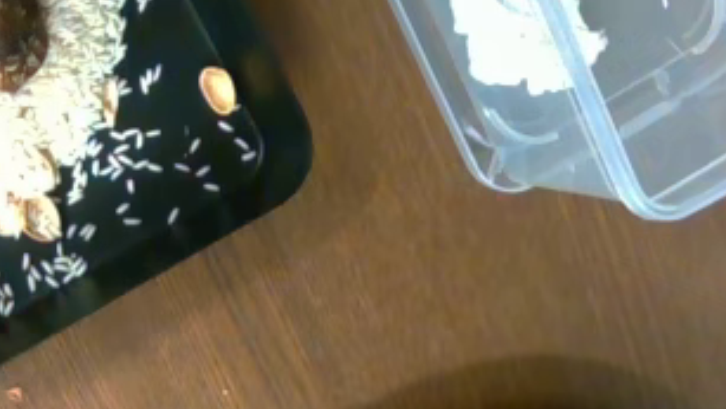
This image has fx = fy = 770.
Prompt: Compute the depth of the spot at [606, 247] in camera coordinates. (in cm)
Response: 39.8 cm

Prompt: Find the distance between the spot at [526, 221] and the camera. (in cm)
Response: 38.0 cm

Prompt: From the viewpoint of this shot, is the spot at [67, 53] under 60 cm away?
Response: Yes

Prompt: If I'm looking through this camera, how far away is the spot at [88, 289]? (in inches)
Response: 11.8 in

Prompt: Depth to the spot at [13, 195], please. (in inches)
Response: 11.3 in

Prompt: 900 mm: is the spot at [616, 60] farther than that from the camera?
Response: No

